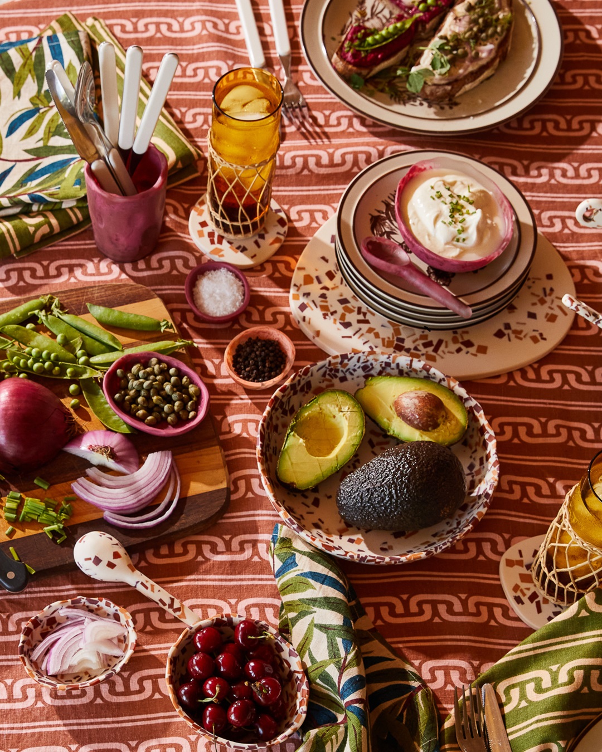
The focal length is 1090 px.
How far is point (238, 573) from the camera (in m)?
0.922
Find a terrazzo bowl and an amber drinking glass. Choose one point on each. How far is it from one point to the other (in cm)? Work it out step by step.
Terrazzo bowl: at (374, 442), depth: about 96.1 cm
Amber drinking glass: at (243, 150), depth: about 99.0 cm
Offset across the image: about 28.7 cm
Depth offset = 99.0 - 96.1 = 2.9 cm
Total distance = sqrt(offset across the image^2 + depth offset^2) = sqrt(28.7^2 + 2.9^2) = 28.8 cm
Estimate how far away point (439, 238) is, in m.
0.991
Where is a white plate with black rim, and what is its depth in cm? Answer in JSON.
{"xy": [380, 221], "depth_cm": 104.0}
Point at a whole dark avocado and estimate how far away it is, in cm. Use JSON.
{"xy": [402, 488], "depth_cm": 86.5}
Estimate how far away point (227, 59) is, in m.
1.156
